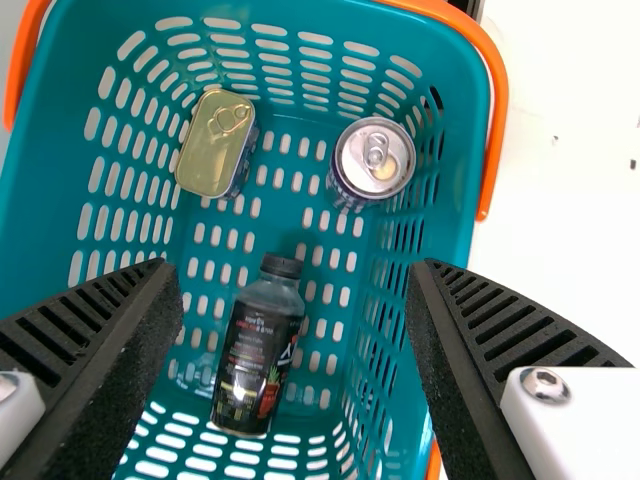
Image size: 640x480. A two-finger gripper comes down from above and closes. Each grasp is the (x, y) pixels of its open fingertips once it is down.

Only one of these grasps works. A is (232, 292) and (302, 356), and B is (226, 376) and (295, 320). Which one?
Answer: A

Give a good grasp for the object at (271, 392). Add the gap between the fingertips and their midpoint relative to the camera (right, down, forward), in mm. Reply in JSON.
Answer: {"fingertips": [[219, 328], [307, 350]], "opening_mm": 87, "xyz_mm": [-54, 100, 371]}

